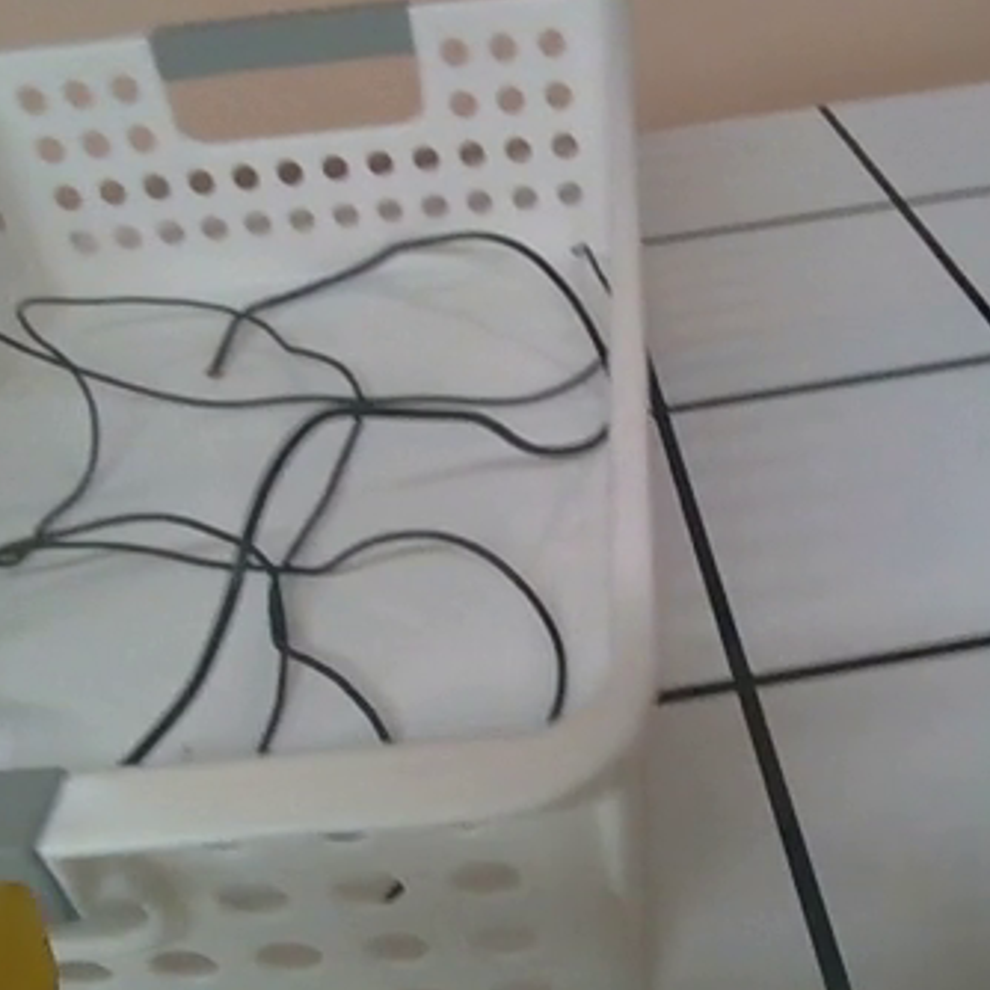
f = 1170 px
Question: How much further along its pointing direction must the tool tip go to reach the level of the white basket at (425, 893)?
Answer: 42 millimetres

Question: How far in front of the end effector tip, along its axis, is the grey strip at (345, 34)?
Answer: 308 millimetres

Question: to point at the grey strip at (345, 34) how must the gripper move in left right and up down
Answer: Left 79 millimetres; up 43 millimetres

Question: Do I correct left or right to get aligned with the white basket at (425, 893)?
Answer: Left

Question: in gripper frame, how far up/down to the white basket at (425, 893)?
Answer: Down 37 millimetres

